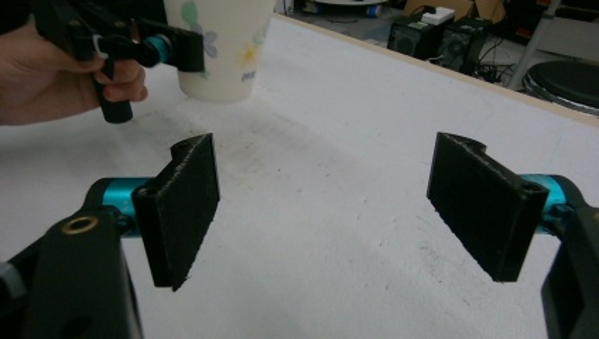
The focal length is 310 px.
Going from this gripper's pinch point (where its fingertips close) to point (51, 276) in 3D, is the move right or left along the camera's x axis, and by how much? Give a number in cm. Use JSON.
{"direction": "left", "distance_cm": 5.2}

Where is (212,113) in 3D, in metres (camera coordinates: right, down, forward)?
(-0.098, -0.063, 0.348)

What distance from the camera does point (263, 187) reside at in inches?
10.42

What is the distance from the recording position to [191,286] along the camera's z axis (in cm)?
19.8

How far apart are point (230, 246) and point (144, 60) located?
0.433 feet

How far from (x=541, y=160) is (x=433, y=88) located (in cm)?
15.6

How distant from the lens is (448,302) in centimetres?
19.3

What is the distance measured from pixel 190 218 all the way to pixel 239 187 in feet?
0.588

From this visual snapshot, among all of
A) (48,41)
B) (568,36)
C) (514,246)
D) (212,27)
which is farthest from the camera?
(568,36)

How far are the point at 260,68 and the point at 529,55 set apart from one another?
1.593 metres

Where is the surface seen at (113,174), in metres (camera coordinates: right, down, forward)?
(-0.165, 0.005, 0.272)

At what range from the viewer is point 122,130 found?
1.050 ft

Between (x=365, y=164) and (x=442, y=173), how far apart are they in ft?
0.616

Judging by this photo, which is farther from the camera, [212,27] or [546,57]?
[546,57]

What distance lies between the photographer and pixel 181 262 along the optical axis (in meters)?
0.081

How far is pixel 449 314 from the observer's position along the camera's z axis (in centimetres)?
18.8

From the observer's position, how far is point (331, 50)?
1.613 ft

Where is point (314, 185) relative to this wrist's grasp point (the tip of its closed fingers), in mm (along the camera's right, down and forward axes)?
(4, 8, 155)

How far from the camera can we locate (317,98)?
0.378 meters

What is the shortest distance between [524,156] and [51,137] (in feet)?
1.570

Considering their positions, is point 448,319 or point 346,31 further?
point 346,31

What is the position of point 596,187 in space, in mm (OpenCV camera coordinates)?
(269, 16, 276)

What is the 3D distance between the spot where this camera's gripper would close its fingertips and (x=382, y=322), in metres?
0.119

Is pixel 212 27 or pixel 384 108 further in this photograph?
pixel 384 108

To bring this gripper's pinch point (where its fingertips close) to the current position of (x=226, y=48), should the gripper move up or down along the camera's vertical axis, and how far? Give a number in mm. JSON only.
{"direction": "up", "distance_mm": 80}

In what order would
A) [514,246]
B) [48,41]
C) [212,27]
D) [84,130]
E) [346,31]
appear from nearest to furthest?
[514,246], [212,27], [48,41], [84,130], [346,31]

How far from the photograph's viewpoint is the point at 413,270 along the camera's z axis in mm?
210
